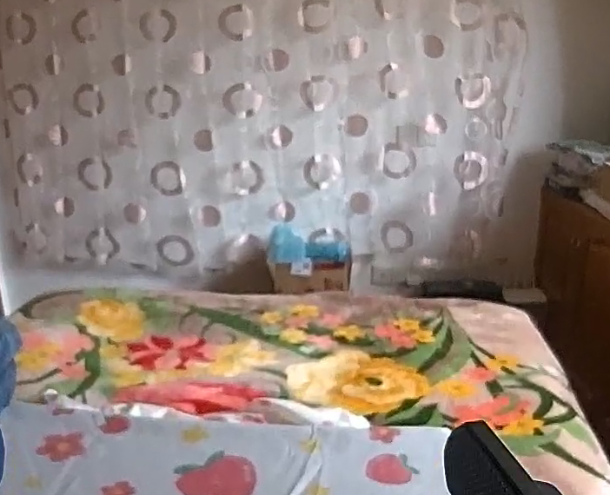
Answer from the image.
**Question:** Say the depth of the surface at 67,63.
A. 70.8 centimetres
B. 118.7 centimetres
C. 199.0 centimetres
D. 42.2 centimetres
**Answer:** C

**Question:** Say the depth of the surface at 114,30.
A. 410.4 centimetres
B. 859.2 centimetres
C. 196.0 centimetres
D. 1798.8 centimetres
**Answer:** C

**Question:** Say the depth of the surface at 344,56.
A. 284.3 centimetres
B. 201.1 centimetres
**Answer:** B

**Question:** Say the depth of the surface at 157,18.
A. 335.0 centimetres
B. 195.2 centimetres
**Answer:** B

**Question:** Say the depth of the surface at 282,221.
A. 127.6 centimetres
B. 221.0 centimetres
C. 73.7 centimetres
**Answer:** B

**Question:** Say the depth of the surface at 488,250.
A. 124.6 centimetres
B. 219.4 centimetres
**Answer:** B

